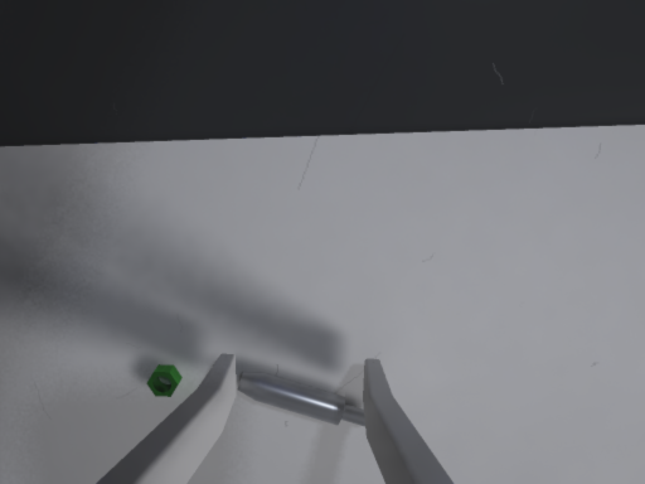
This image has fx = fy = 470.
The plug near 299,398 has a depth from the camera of 0.16 meters.
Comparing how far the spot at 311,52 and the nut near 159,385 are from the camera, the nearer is the spot at 311,52.
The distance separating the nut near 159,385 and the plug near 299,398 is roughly 0.05 meters.
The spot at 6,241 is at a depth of 0.16 meters.
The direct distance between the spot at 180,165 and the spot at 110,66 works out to 0.04 meters.
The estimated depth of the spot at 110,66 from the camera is 0.14 meters.
